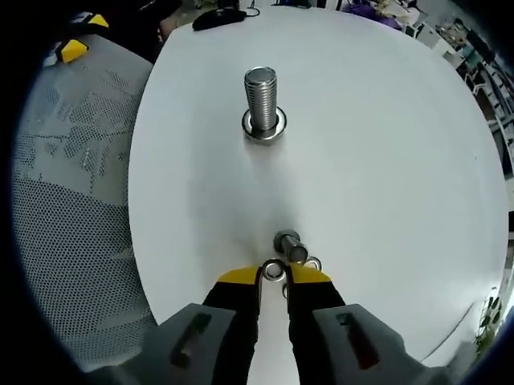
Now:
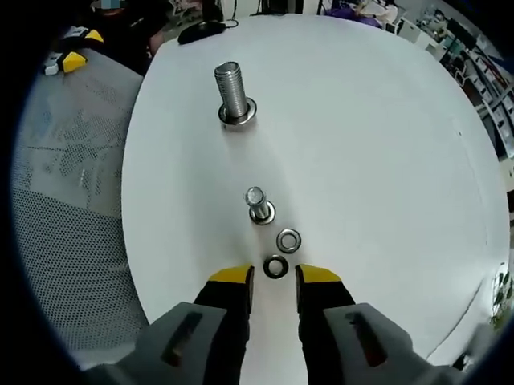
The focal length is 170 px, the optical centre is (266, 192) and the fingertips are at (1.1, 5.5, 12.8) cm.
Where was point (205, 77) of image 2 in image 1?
[221, 69]
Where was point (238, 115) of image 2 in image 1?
[265, 129]
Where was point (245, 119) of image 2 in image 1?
[273, 134]
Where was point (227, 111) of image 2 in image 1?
[253, 121]
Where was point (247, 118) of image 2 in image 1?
[275, 132]
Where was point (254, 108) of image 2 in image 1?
[284, 121]
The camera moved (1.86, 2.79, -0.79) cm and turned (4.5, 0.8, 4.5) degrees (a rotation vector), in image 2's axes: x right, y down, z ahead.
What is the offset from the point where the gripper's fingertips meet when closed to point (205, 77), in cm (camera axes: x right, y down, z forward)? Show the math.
In image 1: (221, 69)
Lens distortion: too large to triangulate
Depth by eye ≈ 18.9 cm
Right of the camera ≈ -8.7 cm
Down from the camera ≈ -16.3 cm
Offset = (right, down, depth) - fingertips = (-8.7, -16.3, 18.9) - (1.1, 5.5, 12.8) = (-9.8, -21.8, 6.1) cm
If I closed now, would that point be between the fingertips? no
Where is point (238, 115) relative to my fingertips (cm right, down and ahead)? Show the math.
In image 1: (265, 129)
Lens distortion: too large to triangulate
Depth by eye ≈ 14.1 cm
Right of the camera ≈ -2.6 cm
Down from the camera ≈ -6.9 cm
Offset = (right, down, depth) - fingertips = (-2.6, -6.9, 14.1) - (1.1, 5.5, 12.8) = (-3.7, -12.4, 1.3) cm
If I closed now, would that point be between the fingertips? no
